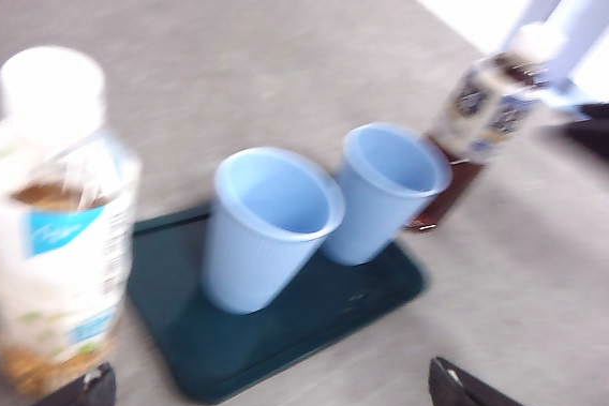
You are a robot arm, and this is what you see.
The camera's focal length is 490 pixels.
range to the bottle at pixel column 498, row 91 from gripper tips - 357 millimeters
